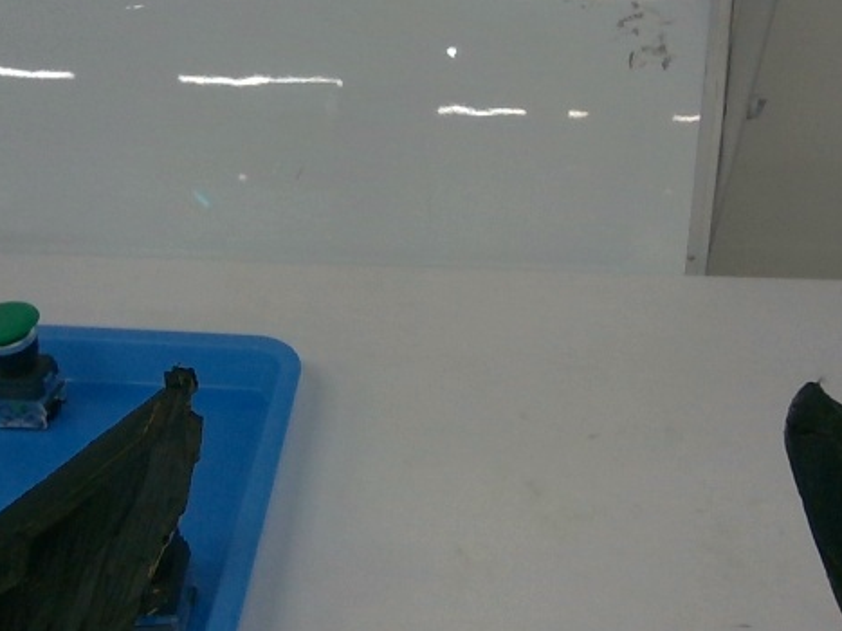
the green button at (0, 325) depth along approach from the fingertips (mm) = 261
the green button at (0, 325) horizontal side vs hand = left
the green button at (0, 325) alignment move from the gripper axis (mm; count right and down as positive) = [-261, 177]
